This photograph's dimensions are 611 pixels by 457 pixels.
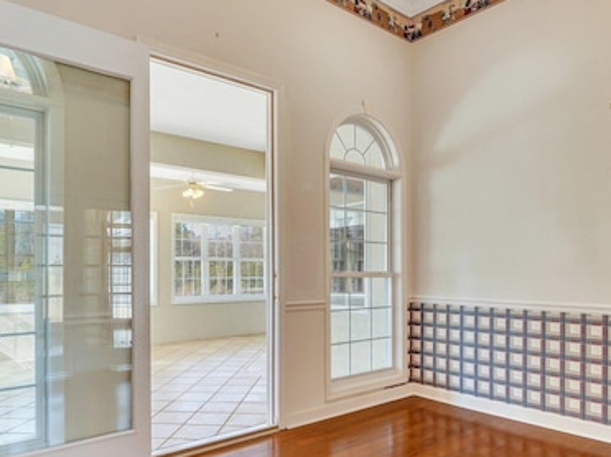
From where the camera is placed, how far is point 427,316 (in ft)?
12.6

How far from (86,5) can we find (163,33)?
0.40 metres

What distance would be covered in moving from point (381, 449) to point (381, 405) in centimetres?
92

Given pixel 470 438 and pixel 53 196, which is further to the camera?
pixel 470 438

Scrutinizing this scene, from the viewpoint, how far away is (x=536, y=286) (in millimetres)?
3205

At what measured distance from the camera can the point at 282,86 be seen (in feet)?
10.5

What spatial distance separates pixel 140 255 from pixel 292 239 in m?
1.07

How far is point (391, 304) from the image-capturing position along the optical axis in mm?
3920

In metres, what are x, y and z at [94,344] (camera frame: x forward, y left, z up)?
(2.31, 1.09, -0.61)

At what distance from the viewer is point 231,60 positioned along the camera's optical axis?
2966 millimetres

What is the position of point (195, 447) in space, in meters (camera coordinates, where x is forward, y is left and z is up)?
(2.63, 0.66, -1.33)

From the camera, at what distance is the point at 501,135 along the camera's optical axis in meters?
3.47

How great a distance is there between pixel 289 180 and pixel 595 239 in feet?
6.62

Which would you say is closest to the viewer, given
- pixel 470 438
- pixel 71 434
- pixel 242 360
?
pixel 71 434

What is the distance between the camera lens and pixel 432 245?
3.87 meters

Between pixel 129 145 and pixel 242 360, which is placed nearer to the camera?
pixel 129 145

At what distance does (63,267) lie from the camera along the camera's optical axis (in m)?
2.28

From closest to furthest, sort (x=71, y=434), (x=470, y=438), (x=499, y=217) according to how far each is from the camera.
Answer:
(x=71, y=434), (x=470, y=438), (x=499, y=217)

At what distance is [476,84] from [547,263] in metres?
1.48

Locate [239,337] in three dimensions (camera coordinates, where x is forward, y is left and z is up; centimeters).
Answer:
(732, 108, -181)

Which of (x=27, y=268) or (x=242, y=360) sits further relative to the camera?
(x=242, y=360)

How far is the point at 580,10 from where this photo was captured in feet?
10.4

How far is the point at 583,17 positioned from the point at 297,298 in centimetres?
262
